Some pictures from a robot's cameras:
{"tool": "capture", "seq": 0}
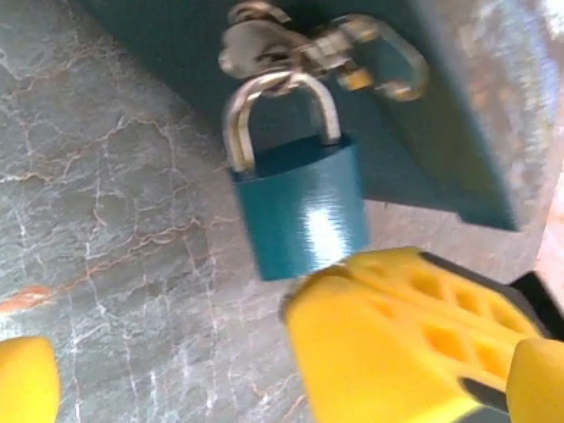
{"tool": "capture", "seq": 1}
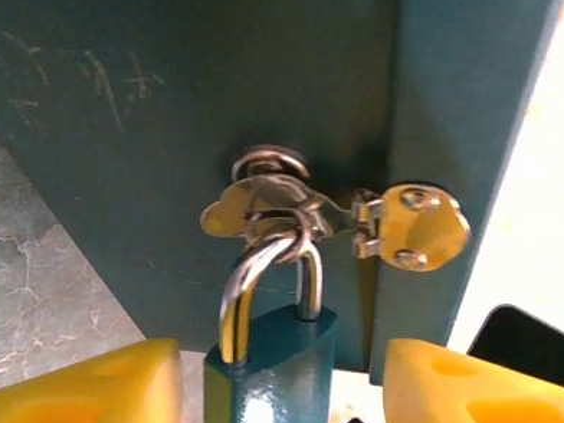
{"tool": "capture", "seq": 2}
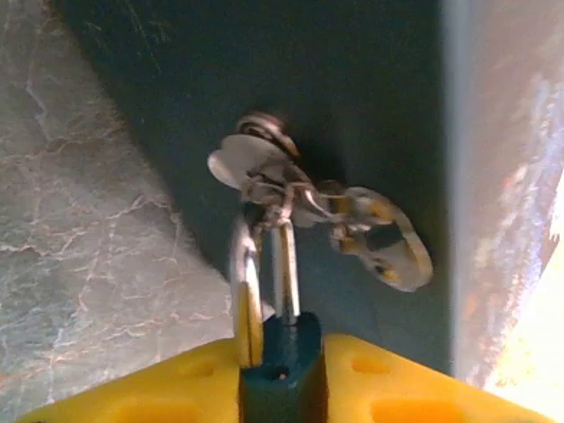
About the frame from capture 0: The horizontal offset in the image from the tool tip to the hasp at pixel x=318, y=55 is 6 millimeters to the right.
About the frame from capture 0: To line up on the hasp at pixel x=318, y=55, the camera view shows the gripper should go up.
